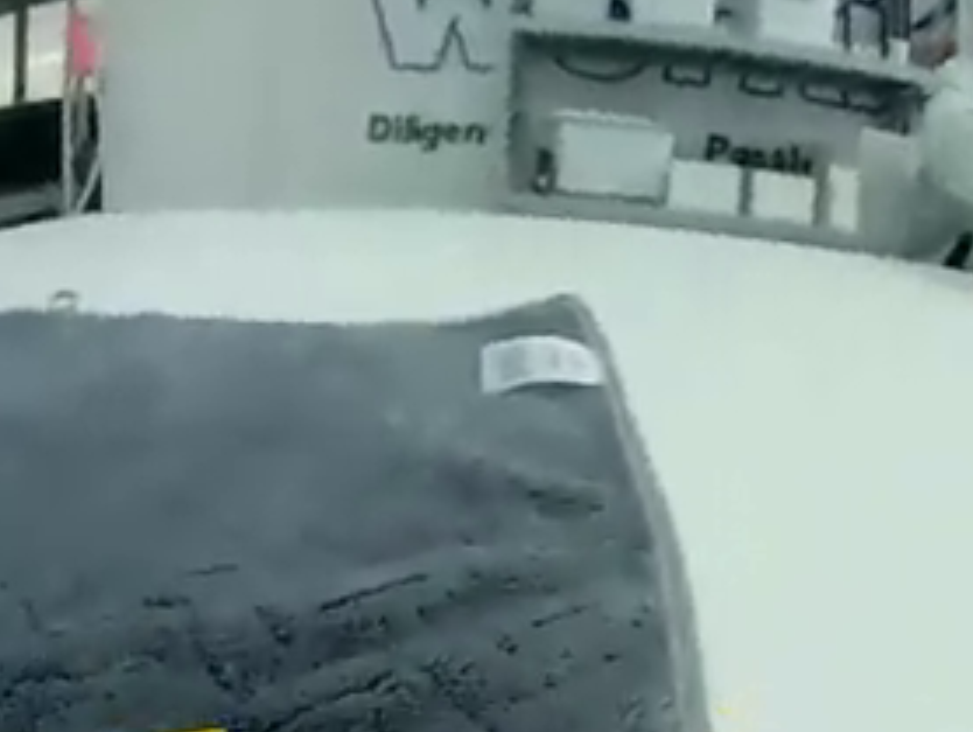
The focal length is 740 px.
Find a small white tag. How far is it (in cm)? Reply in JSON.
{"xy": [516, 362], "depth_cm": 31.6}
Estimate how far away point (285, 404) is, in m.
0.282
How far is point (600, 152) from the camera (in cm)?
220.8
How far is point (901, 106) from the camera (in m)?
2.213
